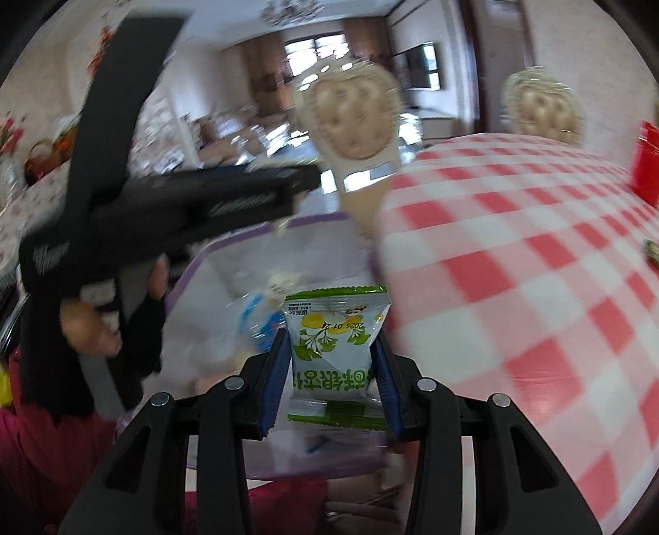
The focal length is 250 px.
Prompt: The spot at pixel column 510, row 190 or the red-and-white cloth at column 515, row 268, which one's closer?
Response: In the comparison between the red-and-white cloth at column 515, row 268 and the spot at pixel column 510, row 190, the closer to the camera is the red-and-white cloth at column 515, row 268.

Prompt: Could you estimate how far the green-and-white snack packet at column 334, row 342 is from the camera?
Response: The z-distance from the camera to the green-and-white snack packet at column 334, row 342 is 4.4 inches.

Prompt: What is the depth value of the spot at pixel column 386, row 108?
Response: The z-distance from the camera to the spot at pixel column 386, row 108 is 37.2 inches.

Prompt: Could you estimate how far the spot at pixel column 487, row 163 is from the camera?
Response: The depth of the spot at pixel column 487, row 163 is 15.5 inches.

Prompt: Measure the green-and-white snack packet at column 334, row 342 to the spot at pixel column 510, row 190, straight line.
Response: The 3D distance between the green-and-white snack packet at column 334, row 342 and the spot at pixel column 510, row 190 comes to 14.6 inches.

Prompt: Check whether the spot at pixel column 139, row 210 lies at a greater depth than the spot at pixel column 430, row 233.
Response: No

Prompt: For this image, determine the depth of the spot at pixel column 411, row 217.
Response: The distance between the lens and the spot at pixel column 411, row 217 is 11.2 inches.

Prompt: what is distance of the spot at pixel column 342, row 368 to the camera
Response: The distance between the lens and the spot at pixel column 342, row 368 is 4.3 inches.

